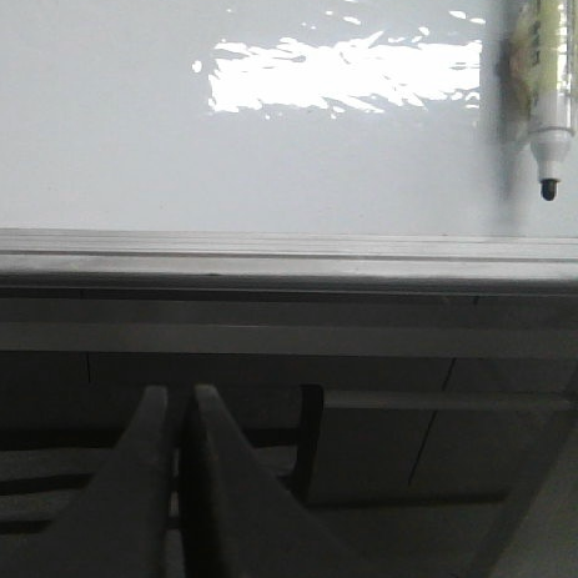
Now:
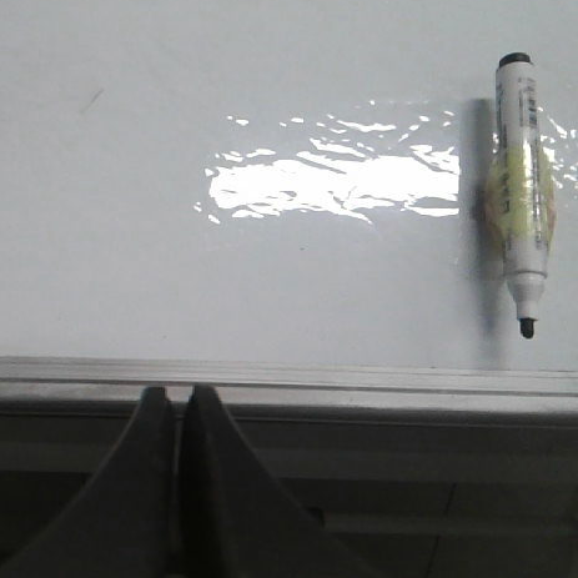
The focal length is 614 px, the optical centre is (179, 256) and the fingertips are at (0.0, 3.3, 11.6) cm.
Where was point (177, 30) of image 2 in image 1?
out of view
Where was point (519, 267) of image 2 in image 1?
[545, 124]
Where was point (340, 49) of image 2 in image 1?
out of view
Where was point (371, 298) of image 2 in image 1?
[382, 165]
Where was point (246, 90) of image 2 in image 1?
out of view
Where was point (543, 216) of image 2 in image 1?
[574, 68]
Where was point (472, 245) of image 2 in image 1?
[493, 105]
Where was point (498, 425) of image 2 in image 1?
[510, 291]
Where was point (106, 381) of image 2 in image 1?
[102, 253]
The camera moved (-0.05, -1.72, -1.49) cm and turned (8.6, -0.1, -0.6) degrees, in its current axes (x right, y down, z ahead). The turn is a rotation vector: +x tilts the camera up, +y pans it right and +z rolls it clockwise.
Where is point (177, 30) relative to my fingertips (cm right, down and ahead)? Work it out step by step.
Match in image 1: out of view, so can't triangulate
Depth by eye ≈ 31.1 cm
Right of the camera = (x - centre x) × depth / focal length = (177 - 179) × 31.1 / 614 = -0.1 cm
Down from the camera = (y - centre y) × depth / focal length = (30 - 256) × 31.1 / 614 = -11.4 cm
Offset = (right, down, depth) - fingertips = (-0.1, -11.4, 31.1) - (0.0, 3.3, 11.6) = (-0.1, -14.7, 19.5) cm
Between the fingers? no
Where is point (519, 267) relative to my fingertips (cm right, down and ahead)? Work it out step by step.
Match in image 1: (545, 124)
Lens distortion: small
Without the rotation = (545, 124) rotated by (-8.6, 0.1, 0.6) degrees = (540, 222)
Disparity in y = 222 - 267 = -45 px
Pixels from centre = 222 - 256 = -34 px
Depth = (focal length × move down - pixels from centre × move ahead) / disparity = (614 × (-1.72) - (-34) × (-1.49)) / (-45) = (-1056.08 - 50.66) / (-45) = -1106.74 / (-45) = 24.6 cm
Right of the camera ≈ 13.4 cm
Down from the camera ≈ 0.5 cm
Offset = (right, down, depth) - fingertips = (13.4, 0.5, 24.6) - (0.0, 3.3, 11.6) = (13.4, -2.8, 13.0) cm
Between the fingers? no
